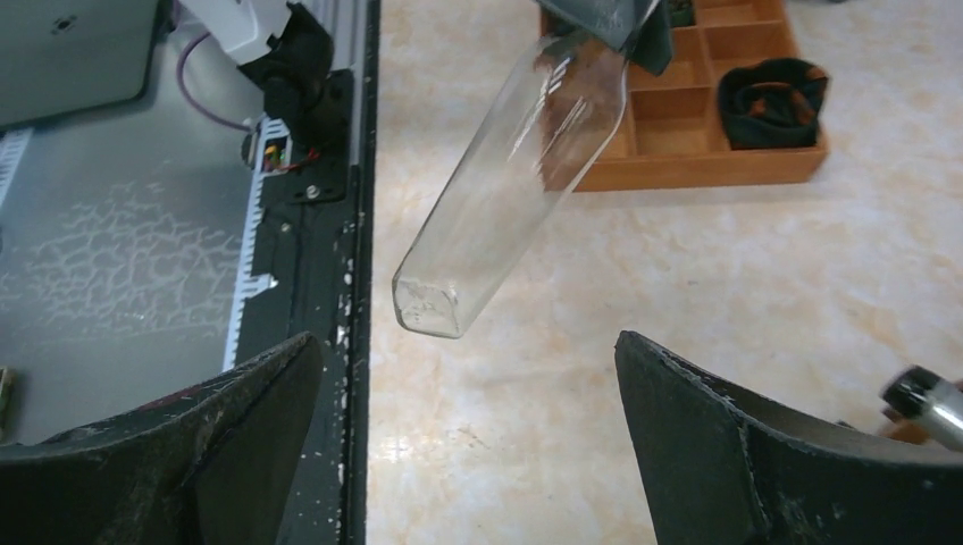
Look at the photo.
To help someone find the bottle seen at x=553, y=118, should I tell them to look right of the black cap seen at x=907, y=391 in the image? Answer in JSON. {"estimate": "no"}
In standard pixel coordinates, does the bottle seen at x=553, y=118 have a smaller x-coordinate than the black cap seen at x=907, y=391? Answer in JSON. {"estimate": "yes"}
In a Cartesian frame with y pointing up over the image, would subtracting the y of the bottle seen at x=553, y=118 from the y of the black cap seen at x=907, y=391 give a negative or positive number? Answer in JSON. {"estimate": "negative"}
